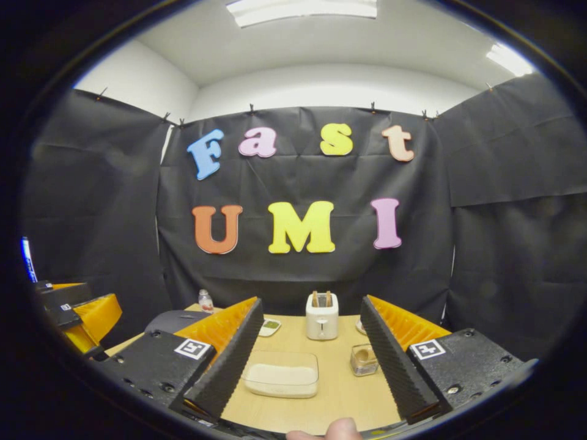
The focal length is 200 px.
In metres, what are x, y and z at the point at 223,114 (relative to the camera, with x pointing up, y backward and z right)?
(0.873, -1.185, -0.532)

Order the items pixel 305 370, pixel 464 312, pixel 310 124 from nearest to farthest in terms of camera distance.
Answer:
pixel 305 370, pixel 464 312, pixel 310 124

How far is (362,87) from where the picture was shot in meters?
1.345

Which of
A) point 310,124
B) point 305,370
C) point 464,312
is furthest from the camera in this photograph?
point 310,124

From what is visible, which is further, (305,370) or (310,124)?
(310,124)

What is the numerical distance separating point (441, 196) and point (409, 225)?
322mm

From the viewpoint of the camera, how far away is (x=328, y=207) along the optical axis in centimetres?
107.4

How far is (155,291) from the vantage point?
0.905 metres

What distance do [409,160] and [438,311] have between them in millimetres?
1139

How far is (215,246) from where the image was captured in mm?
1056

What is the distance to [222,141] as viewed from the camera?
112.7 cm

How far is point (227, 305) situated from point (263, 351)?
0.512 metres

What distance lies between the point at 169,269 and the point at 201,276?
0.713 ft

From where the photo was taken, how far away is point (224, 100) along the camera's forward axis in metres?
1.501

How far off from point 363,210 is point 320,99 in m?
1.108

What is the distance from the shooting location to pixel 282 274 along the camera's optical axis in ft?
3.374

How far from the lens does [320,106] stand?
1.203 meters

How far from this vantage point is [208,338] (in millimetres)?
83

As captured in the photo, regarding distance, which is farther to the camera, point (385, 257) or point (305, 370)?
point (385, 257)

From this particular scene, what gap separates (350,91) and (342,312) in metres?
1.930

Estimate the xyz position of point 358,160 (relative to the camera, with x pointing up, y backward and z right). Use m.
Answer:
(0.413, -1.099, 0.384)

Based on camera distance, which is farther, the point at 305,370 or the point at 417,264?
the point at 417,264

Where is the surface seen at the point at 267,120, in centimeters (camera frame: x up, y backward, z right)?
(75.8, -115.8, -18.8)
